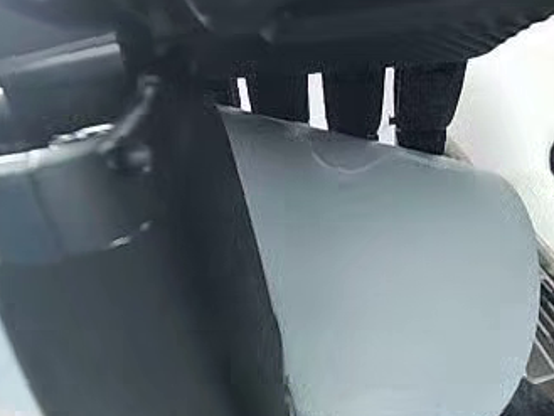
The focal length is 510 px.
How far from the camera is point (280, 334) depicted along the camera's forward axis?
0.094m

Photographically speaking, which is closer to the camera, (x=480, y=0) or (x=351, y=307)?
(x=480, y=0)

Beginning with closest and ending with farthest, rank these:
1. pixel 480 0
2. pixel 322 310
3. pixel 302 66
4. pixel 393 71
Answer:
pixel 480 0, pixel 302 66, pixel 322 310, pixel 393 71

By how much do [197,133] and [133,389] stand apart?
0.034 meters

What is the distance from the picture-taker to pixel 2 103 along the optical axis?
2.39 inches

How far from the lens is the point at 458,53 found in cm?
8.1

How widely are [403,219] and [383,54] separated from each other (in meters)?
0.041

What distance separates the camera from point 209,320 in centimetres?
6.6

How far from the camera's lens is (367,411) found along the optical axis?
0.107 metres

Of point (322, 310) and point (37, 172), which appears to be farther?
point (322, 310)

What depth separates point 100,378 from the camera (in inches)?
2.51

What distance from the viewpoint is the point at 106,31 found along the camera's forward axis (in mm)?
56

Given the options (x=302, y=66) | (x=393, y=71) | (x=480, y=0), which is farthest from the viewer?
(x=393, y=71)

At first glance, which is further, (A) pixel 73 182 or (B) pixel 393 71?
(B) pixel 393 71

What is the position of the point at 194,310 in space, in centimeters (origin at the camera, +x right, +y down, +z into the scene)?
(-1.0, 1.3, 6.4)

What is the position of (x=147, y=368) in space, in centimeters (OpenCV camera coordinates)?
(-1.6, 2.0, 6.4)

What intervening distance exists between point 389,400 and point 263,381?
0.043m

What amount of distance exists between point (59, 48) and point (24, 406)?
0.079 meters

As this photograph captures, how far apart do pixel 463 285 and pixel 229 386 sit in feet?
0.201

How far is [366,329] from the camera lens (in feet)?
0.335

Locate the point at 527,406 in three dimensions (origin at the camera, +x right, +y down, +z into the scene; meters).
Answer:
(0.080, 0.063, 0.160)

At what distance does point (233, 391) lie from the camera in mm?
70

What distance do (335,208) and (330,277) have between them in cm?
1.4
